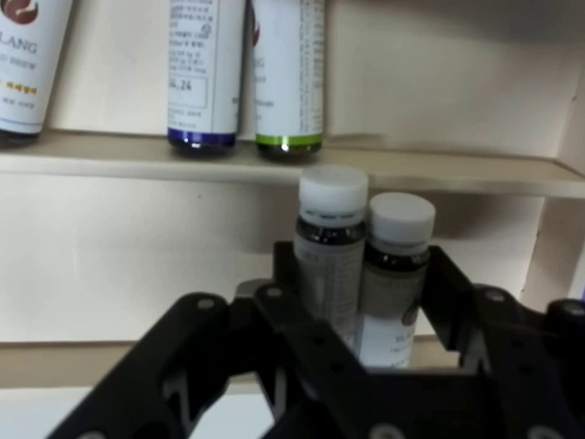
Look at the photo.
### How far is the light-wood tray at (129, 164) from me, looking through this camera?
149 mm

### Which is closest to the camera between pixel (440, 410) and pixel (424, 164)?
pixel (440, 410)

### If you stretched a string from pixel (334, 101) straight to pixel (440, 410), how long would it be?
119 mm

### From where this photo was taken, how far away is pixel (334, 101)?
171 mm

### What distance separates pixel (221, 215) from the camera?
179 mm

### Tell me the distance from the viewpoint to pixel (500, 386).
83 mm

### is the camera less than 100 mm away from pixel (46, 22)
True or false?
false

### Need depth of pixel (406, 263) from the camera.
150 mm

